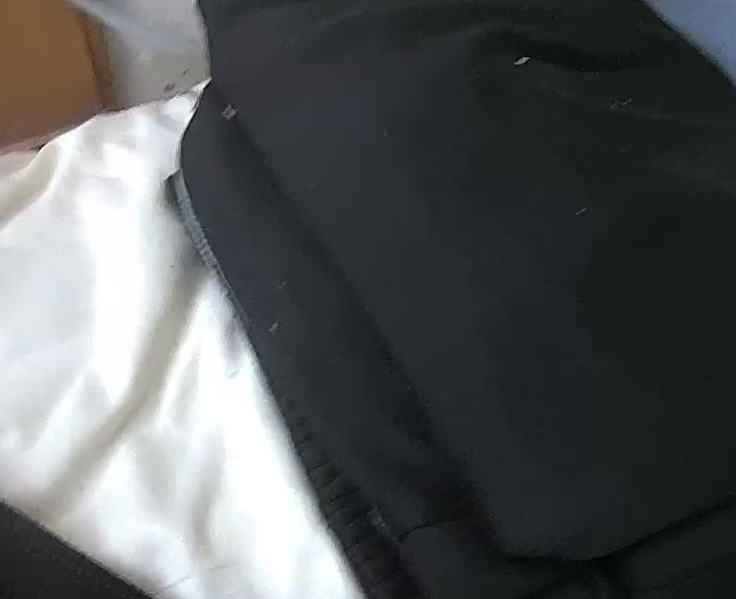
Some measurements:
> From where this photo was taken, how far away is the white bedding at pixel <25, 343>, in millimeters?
Close to 197mm.
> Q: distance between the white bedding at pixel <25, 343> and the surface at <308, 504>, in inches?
~3.9in
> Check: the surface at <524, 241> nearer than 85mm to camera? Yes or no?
No
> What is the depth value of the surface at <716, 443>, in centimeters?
That's 15.3cm.
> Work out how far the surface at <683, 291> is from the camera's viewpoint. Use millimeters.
Approximately 178mm.
